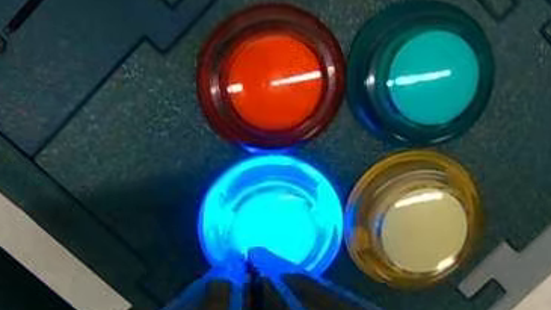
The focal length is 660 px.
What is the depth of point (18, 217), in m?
0.24
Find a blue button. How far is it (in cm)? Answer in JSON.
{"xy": [270, 210], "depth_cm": 14.4}
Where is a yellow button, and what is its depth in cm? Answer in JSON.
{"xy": [414, 220], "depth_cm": 14.6}
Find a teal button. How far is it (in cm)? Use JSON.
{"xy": [420, 73], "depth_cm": 13.9}
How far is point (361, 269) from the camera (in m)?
0.16
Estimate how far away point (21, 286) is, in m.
0.17
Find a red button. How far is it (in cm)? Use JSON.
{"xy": [270, 76], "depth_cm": 13.8}
